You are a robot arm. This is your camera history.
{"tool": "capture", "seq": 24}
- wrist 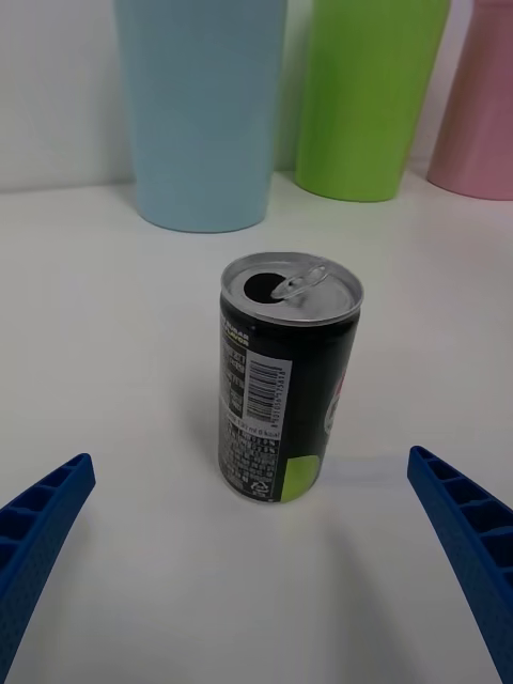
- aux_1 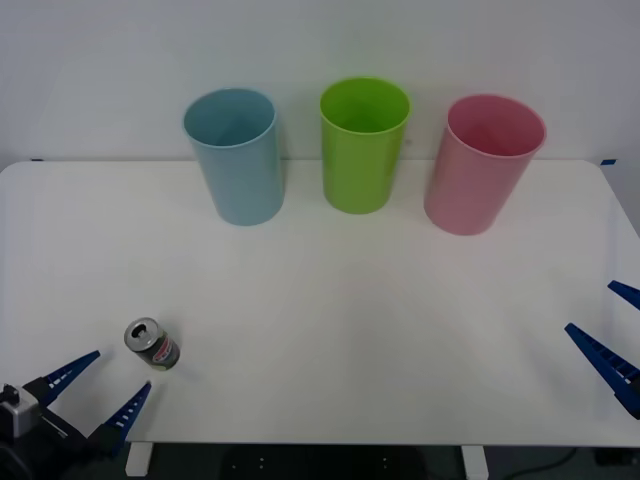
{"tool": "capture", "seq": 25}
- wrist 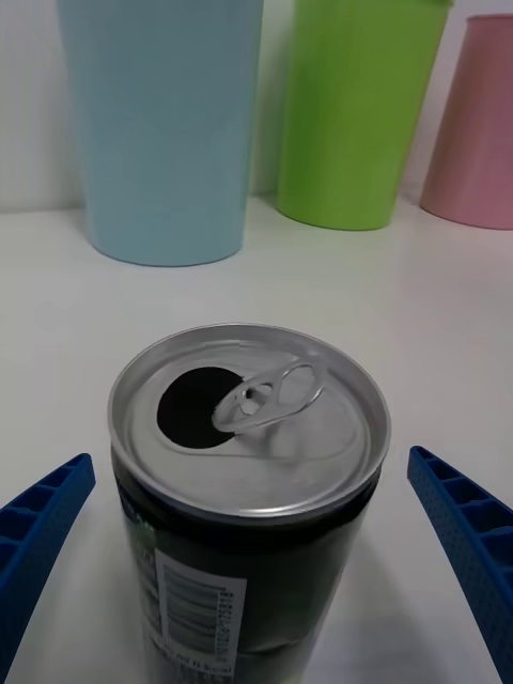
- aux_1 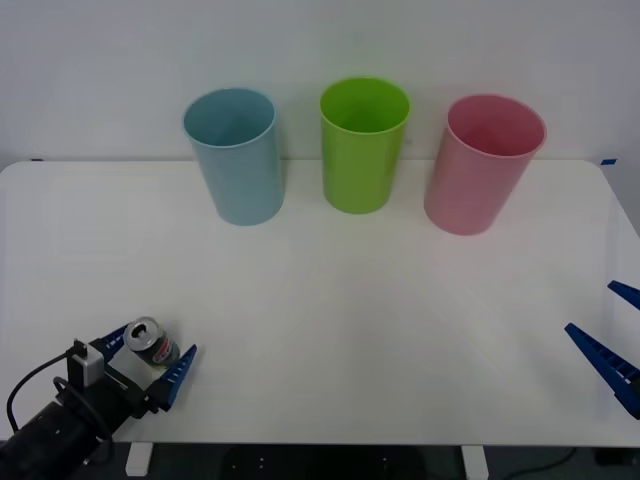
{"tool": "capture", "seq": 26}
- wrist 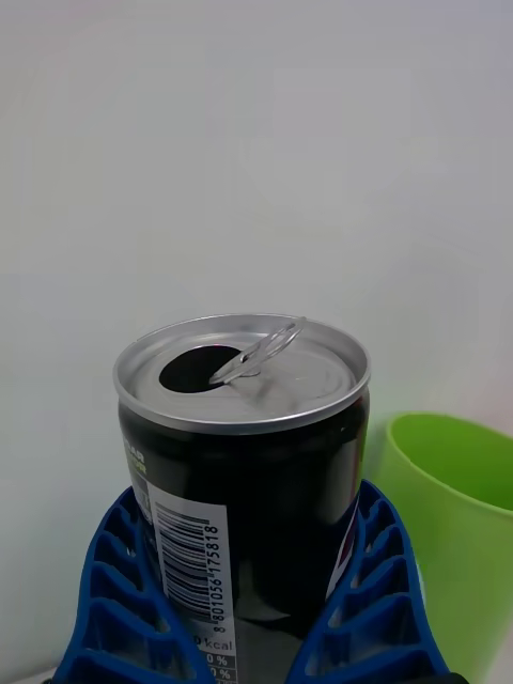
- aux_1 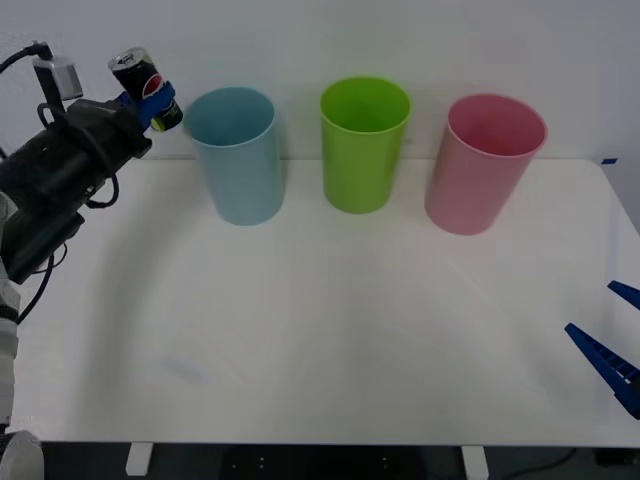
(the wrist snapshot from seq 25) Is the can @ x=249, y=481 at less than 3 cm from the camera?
no
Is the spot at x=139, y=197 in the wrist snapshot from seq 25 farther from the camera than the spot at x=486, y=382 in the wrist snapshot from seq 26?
no
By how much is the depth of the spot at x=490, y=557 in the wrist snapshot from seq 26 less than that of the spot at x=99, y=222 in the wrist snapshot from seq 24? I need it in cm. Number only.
12.3
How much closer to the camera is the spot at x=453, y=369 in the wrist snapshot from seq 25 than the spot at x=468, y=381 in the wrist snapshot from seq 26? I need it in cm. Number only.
20.3
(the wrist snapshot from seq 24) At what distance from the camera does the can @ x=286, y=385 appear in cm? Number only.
15.1
